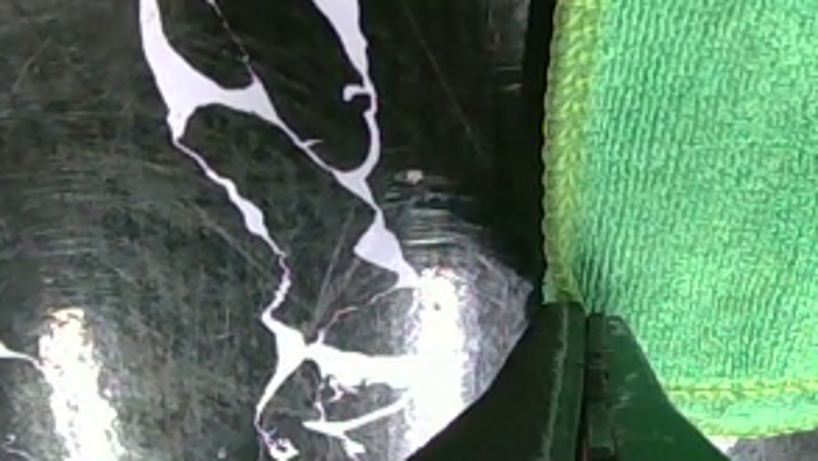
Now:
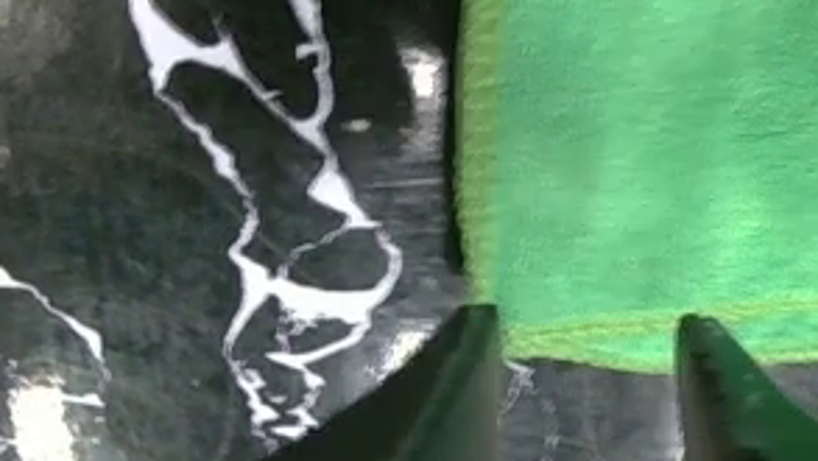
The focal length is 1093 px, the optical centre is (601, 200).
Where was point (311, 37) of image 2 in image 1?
[360, 77]
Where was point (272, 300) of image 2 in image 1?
[308, 366]
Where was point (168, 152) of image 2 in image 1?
[189, 207]
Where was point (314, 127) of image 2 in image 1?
[360, 178]
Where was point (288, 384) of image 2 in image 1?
[326, 452]
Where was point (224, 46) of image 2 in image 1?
[256, 87]
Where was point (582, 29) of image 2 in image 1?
[686, 71]
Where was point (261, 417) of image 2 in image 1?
out of view
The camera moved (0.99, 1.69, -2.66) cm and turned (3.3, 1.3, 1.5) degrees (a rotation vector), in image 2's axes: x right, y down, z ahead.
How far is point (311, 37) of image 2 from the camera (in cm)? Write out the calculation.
Match in image 1: (360, 77)
Lens distortion: small
Corrected for the turn = (360, 77) rotated by (-3.3, -1.3, -1.5) degrees = (333, 147)
Shift in y = 147 - 37 = 110 px
Pixels from centre = 147 - 200 = -53 px
Depth = (focal length * move down - pixels from centre * move ahead) / shift = (1093 * 1.69 - (-53) * (-2.66)) / 110 = (1847.17 - 140.98) / 110 = 1706.19 / 110 = 15.5 cm
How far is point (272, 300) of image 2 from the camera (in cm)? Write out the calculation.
Match in image 1: (308, 366)
Lens distortion: small
Corrected for the turn = (308, 366) rotated by (-3.3, -1.3, -1.5) degrees = (283, 440)
Shift in y = 440 - 300 = 140 px
Pixels from centre = 440 - 200 = 240 px
Depth = (focal length * move down - pixels from centre * move ahead) / shift = (1093 * 1.69 - 240 * (-2.66)) / 140 = (1847.17 - (-638.4)) / 140 = 2485.57 / 140 = 17.8 cm
